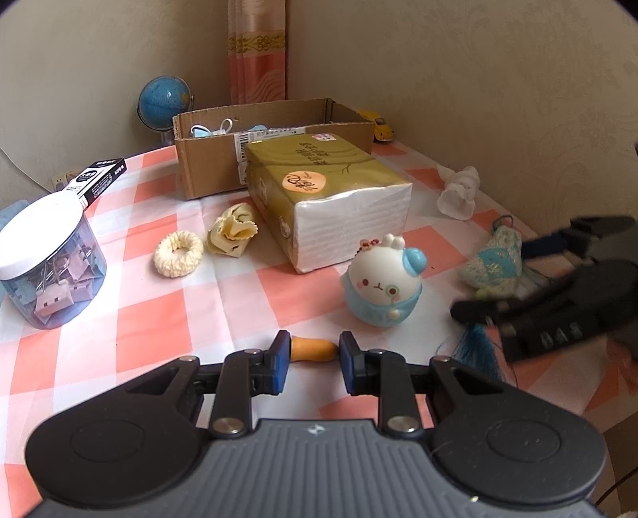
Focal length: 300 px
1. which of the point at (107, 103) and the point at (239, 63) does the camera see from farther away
The point at (107, 103)
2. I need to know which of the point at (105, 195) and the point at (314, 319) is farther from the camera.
The point at (105, 195)
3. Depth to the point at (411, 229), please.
Roughly 26.2 centimetres
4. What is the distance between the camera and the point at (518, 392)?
Roughly 6.2 centimetres
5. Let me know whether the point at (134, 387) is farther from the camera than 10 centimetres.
No
